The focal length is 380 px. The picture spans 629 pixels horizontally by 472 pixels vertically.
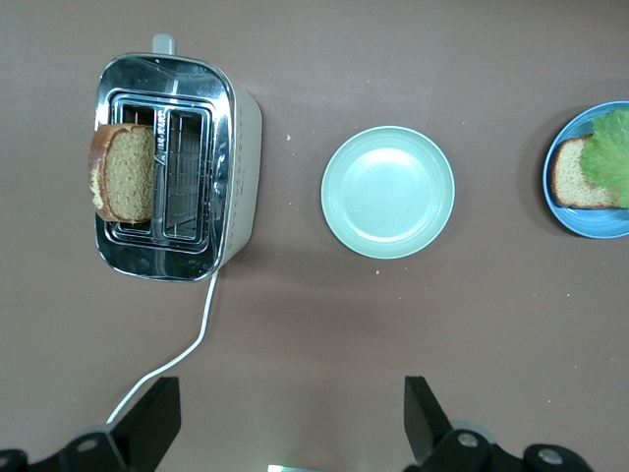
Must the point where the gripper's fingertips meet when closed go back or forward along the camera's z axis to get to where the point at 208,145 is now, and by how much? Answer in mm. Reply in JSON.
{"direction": "forward", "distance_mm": 244}

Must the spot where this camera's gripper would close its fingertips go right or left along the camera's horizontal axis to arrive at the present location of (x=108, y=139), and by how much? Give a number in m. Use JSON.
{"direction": "left", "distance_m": 0.194}

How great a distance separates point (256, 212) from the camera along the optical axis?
606 mm

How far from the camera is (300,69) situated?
1.844ft

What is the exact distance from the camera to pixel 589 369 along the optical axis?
2.089ft

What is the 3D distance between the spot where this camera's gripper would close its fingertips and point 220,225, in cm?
29.4

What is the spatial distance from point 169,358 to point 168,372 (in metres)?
0.027

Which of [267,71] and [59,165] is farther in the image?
[59,165]

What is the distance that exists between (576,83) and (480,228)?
24.9 cm

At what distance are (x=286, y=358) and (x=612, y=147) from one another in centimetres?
58.5

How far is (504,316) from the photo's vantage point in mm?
625

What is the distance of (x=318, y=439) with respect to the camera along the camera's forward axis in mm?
683

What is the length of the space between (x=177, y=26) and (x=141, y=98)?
228mm

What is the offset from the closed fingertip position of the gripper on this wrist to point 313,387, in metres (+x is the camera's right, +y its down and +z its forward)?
(0.002, 0.195, 0.498)

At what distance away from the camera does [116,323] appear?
0.652 metres

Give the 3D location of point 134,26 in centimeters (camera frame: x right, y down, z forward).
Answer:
(-27.2, -31.7, 55.9)

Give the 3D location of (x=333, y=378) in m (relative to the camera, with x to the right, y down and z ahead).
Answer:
(0.027, 0.238, 0.657)

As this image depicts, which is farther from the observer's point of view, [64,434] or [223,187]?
[64,434]

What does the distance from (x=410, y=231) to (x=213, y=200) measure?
0.313 metres

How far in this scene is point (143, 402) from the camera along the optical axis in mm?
128

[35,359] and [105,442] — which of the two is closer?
[105,442]

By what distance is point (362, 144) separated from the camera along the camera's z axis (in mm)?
564

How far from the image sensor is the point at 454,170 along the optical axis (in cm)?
58.3

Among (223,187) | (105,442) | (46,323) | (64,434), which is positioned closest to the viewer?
(105,442)

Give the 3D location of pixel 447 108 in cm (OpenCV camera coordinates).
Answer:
(19.4, -19.6, 56.6)

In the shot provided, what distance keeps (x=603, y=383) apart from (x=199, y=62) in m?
0.785

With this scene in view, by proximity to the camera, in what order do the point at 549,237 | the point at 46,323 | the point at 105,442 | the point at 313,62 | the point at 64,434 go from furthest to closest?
1. the point at 64,434
2. the point at 46,323
3. the point at 549,237
4. the point at 313,62
5. the point at 105,442
